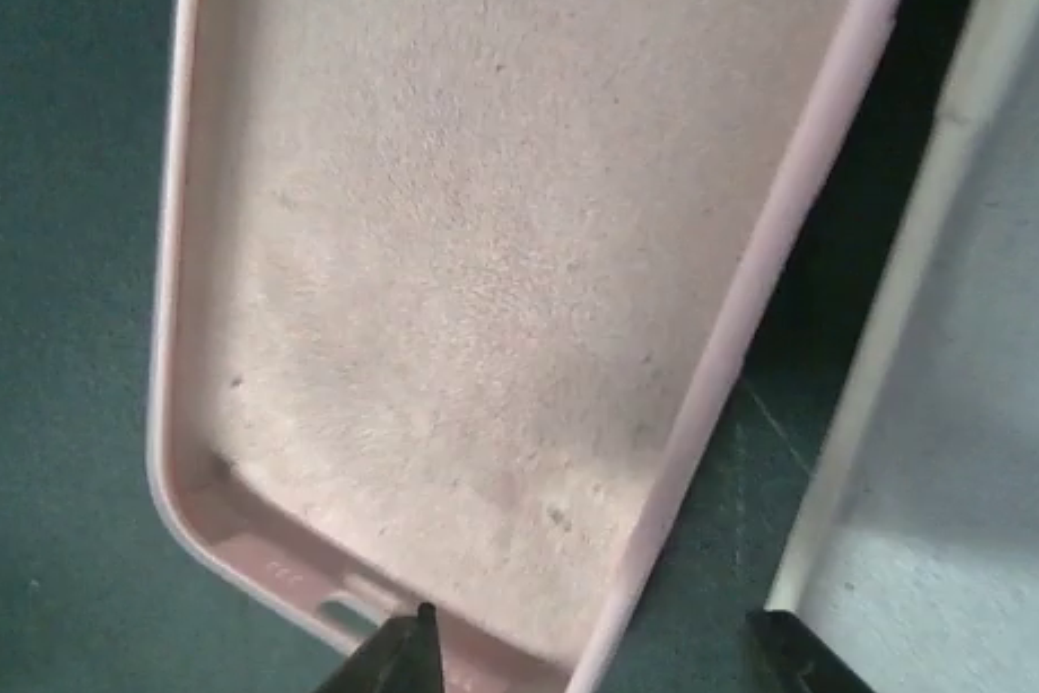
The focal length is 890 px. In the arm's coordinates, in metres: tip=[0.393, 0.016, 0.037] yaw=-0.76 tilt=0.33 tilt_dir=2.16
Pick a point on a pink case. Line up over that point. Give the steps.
Pink case: at (520, 77)
Where the gripper would land: (642, 548)
Offset right in the image ≈ -0.016 m
Offset up in the image ≈ 0.058 m
Image right, in the arm's axes = (cos(yaw), sin(yaw)) = (cos(-0.76), sin(-0.76)) = (0.725, -0.689)
Image up, in the arm's axes = (-sin(yaw), cos(yaw)) = (0.689, 0.725)
Move = offset right × image right + offset up × image up = -0.016 × (0.725, -0.689) + 0.058 × (0.689, 0.725) = (0.028, 0.053) m
Goal = tip + move = (0.393, 0.016) + (0.028, 0.053) = (0.421, 0.069) m
Length of the move = √(0.028² + 0.053²) = 0.060 m
Lined up already (within 0.02 m)? 0.060 ≥ 0.02, so no
